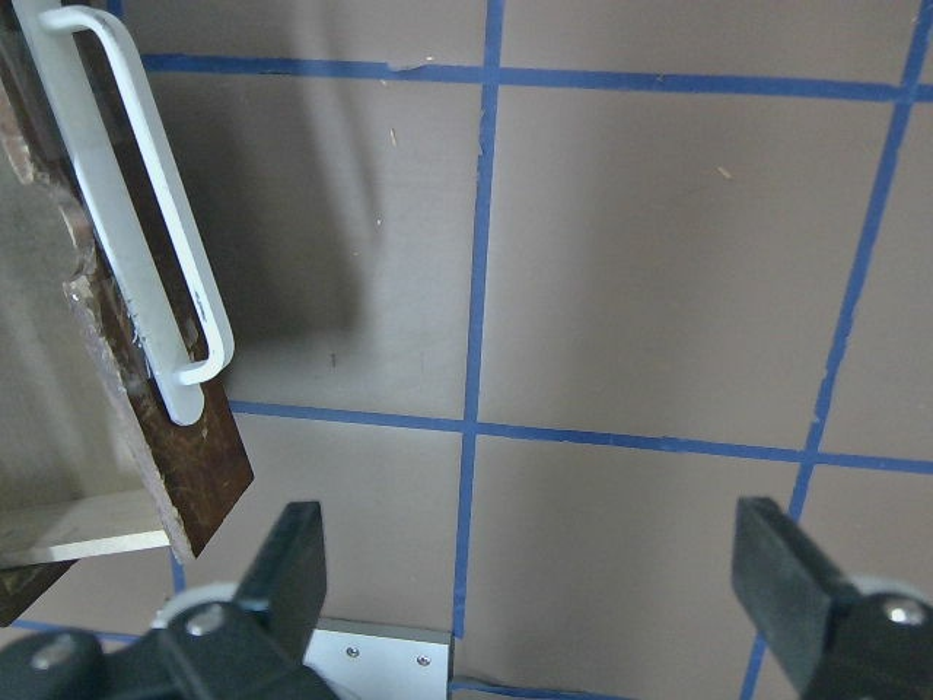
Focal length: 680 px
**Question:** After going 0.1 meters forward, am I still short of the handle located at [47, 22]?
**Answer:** Yep.

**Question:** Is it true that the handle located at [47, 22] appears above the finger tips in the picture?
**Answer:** Yep.

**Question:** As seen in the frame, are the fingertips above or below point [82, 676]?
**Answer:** Above.

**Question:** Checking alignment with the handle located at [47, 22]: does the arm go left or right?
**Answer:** Left.

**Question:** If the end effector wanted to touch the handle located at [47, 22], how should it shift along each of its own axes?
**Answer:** Left by 0.188 meters, then up by 0.142 meters, then forward by 0.141 meters.

